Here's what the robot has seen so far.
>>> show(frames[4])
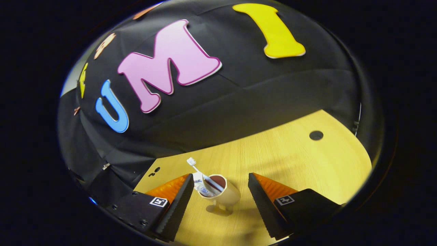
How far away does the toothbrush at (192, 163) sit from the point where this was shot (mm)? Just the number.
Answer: 238
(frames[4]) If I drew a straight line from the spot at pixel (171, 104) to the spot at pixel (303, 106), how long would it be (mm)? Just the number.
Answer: 524
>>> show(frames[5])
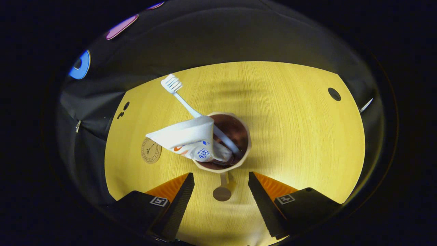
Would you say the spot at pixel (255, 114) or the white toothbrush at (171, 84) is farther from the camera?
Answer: spot at pixel (255, 114)
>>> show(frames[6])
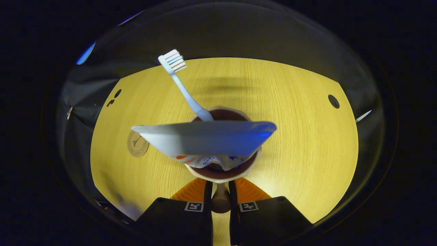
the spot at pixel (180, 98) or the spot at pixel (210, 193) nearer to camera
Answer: spot at pixel (210, 193)
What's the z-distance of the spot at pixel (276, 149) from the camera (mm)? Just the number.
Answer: 186
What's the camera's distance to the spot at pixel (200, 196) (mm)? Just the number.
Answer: 80
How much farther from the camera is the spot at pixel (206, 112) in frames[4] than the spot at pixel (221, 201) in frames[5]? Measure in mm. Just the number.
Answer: 296
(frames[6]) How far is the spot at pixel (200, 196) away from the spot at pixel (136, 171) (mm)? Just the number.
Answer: 239
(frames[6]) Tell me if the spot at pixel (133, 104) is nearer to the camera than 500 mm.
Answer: yes
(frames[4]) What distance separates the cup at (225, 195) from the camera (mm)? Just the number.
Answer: 197
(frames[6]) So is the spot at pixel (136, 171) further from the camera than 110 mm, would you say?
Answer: yes
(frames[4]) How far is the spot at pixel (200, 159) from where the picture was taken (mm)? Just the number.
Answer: 503
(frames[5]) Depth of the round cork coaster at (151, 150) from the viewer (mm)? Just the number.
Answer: 269
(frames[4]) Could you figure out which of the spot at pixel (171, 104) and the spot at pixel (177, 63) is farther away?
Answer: spot at pixel (171, 104)
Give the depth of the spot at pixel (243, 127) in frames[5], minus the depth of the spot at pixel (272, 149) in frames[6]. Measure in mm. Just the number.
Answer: -55
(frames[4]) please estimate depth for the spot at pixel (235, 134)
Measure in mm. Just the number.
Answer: 471
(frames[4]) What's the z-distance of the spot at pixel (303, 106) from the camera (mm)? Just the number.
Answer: 344
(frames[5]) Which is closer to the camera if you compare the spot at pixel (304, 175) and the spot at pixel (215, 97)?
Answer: spot at pixel (304, 175)
